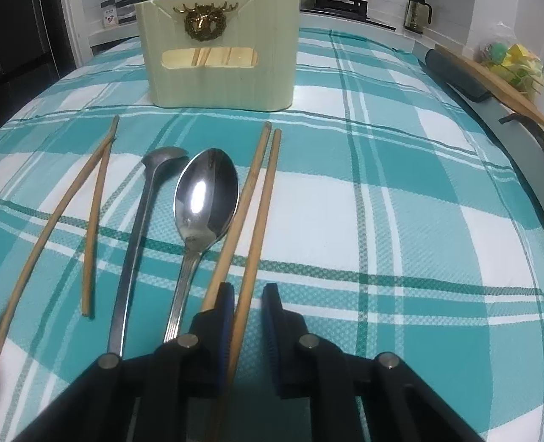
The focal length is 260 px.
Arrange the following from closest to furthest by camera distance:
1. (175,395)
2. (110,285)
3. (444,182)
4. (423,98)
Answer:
(175,395) → (110,285) → (444,182) → (423,98)

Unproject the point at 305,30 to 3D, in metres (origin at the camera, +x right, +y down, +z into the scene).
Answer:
(0.100, -0.493, 0.543)

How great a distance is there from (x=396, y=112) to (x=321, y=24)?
1.517 ft

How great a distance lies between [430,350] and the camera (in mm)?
108

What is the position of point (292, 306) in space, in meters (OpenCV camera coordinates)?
(0.010, 0.042, 0.123)

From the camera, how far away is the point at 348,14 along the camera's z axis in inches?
24.64

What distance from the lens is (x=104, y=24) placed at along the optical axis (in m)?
0.57

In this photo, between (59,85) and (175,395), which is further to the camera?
(59,85)

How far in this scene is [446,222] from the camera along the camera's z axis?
0.16 m

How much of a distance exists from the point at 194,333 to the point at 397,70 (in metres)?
0.53

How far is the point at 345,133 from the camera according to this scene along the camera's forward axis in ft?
0.74

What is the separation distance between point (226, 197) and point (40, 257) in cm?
13.7

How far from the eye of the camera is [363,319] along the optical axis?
120 mm

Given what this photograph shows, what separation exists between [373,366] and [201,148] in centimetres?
18.9

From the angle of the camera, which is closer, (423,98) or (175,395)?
(175,395)

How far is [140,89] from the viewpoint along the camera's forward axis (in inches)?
11.26

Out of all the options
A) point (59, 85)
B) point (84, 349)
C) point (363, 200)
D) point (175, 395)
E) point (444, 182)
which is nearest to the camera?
point (175, 395)

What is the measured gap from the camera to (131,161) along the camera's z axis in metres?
0.19

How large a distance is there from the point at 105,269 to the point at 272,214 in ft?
0.35

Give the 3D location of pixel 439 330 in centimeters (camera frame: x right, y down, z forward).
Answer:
(9.6, 6.0, 11.5)

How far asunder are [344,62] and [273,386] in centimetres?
46.5

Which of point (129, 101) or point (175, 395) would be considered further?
point (129, 101)

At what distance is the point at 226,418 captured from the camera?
0.09m
